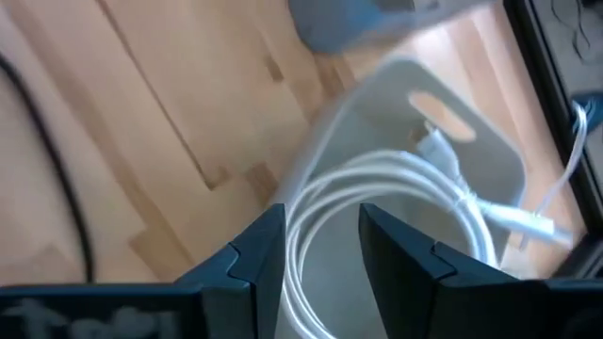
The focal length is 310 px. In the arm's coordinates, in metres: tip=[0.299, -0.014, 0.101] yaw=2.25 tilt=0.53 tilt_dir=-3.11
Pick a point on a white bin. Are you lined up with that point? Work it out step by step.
White bin: at (496, 164)
Where the gripper would land: (260, 203)
Gap right in the image ≈ 0.154 m
Gap up in the image ≈ 0.029 m
Image right, in the arm's axes = (cos(yaw), sin(yaw)) = (cos(2.25), sin(2.25)) = (-0.628, 0.778)
Image up, in the arm's axes = (-sin(yaw), cos(yaw)) = (-0.778, -0.628)
Move = gap right * image right + gap up * image up = 0.154 * (-0.628, 0.778) + 0.029 * (-0.778, -0.628) = (-0.119, 0.102) m
New position = tip + move = (0.299, -0.014) + (-0.119, 0.102) = (0.180, 0.088) m
Distance to move = sqrt((-0.119)^2 + 0.102^2) = 0.157 m
Lined up (within 0.02 m)? 0.157 >= 0.02, so no
